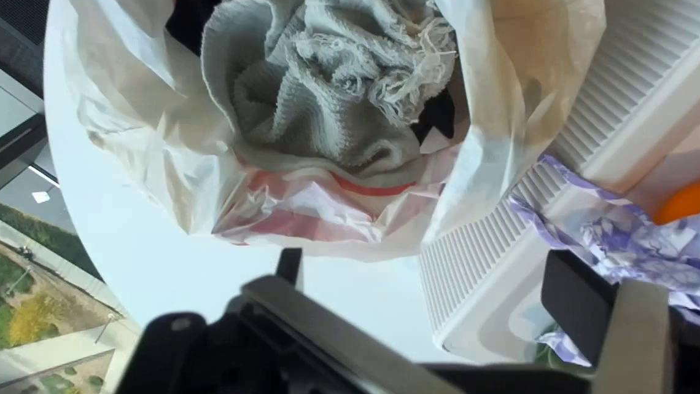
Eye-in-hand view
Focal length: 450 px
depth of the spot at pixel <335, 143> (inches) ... 11.9
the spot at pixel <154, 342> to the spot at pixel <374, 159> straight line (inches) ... 9.1
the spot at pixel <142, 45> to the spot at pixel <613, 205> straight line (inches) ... 12.9
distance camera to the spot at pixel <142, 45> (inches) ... 11.6
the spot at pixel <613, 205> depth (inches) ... 11.8
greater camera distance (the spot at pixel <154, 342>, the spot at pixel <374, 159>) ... spot at pixel <374, 159>
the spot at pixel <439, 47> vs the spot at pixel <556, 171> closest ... spot at pixel <439, 47>
